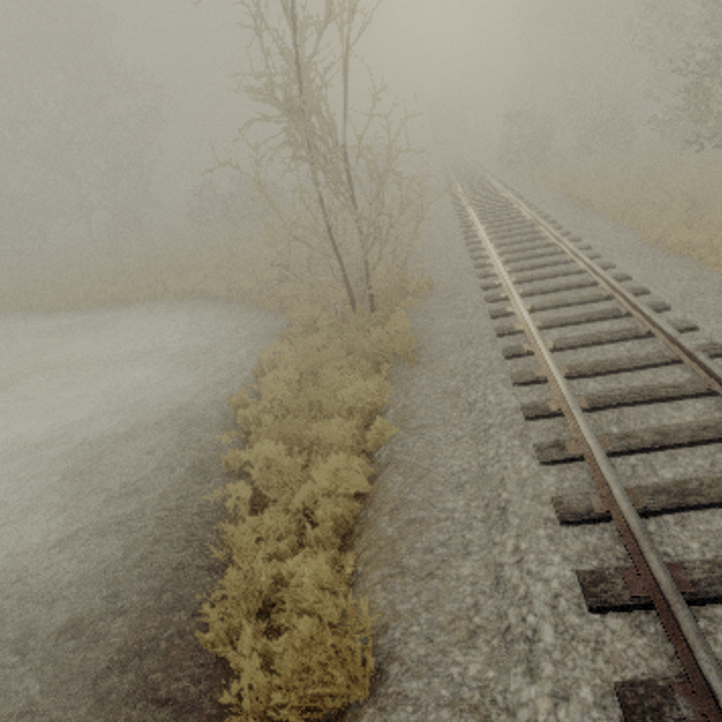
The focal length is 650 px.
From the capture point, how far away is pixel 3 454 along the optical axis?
11546 millimetres

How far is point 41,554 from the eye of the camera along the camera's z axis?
790 centimetres

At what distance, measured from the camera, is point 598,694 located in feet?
12.0

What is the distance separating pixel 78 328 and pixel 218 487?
14.8 metres

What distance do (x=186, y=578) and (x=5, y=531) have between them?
3511mm

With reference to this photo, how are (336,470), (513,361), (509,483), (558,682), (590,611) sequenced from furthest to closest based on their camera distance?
1. (513,361)
2. (336,470)
3. (509,483)
4. (590,611)
5. (558,682)

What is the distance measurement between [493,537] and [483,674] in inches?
56.6

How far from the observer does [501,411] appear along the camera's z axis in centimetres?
740

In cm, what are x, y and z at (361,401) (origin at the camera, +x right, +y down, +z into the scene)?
(1, 59, 922)

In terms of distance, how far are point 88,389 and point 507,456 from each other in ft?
35.7

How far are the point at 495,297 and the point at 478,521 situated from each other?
6644mm

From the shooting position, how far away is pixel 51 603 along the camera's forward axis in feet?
22.5

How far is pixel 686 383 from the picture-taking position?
23.0ft

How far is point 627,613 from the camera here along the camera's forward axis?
4.17 m

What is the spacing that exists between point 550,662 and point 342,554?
8.03 feet

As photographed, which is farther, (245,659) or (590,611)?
(245,659)

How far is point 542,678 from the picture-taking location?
154 inches

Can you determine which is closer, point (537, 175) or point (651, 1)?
point (651, 1)

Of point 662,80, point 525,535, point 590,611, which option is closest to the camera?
point 590,611

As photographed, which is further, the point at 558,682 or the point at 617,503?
the point at 617,503

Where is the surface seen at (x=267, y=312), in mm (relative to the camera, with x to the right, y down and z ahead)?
(-2473, -1264, 17367)
